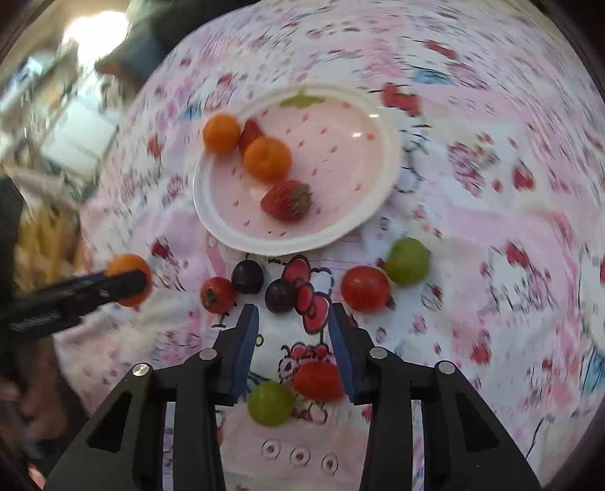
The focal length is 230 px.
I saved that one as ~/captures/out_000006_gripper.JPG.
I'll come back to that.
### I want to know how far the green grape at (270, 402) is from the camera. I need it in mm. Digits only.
128

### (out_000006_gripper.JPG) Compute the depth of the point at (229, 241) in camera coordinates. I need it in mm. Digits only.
183

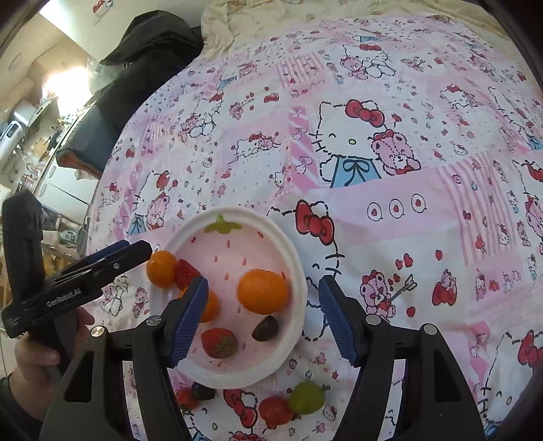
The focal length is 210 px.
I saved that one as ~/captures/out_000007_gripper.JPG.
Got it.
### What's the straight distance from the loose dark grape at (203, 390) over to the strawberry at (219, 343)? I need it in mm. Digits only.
77

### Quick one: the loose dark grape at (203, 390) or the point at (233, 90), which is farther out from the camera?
point at (233, 90)

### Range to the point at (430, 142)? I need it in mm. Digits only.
158

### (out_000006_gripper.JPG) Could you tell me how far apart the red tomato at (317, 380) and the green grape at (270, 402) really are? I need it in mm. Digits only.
35

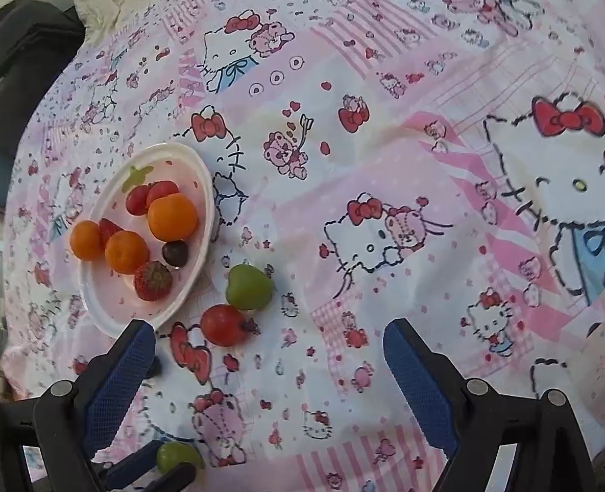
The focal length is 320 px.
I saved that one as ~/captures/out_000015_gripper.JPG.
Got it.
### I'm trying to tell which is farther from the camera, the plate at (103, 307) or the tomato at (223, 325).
plate

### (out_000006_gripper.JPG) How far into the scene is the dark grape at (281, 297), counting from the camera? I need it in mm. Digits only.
167

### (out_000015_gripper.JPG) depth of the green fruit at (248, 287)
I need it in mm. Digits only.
204

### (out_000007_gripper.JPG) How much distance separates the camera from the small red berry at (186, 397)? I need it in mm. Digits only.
166

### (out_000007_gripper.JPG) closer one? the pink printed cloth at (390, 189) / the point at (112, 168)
pink printed cloth at (390, 189)

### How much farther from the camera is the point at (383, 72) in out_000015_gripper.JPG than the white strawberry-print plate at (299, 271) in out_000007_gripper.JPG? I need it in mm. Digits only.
32

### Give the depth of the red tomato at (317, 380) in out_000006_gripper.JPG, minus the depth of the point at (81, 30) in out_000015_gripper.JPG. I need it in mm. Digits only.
-632

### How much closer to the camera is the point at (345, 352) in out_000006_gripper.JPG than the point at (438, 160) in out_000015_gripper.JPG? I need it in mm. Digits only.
98

